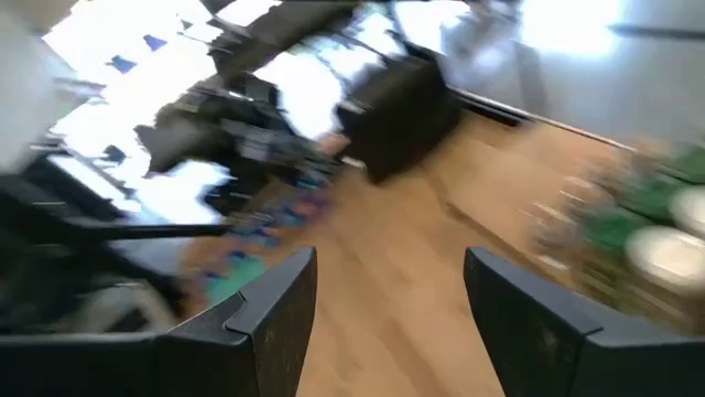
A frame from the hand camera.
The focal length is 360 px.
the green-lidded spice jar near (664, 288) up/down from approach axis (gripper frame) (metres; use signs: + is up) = -0.100
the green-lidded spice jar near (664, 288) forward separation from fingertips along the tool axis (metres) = 0.130
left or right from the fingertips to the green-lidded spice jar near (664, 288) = right
